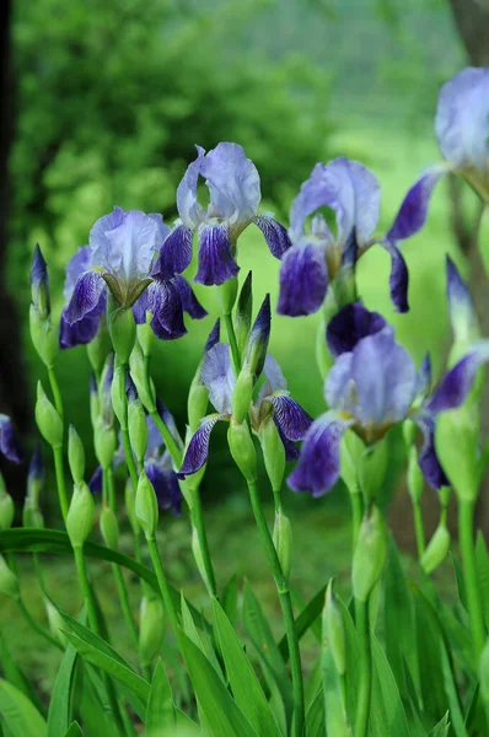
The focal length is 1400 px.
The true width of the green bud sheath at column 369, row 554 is 1.7 cm.
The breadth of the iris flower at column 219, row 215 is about 9.2 cm.
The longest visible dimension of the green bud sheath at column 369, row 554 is 5.2 cm.
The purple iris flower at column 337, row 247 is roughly 9.3 cm across.
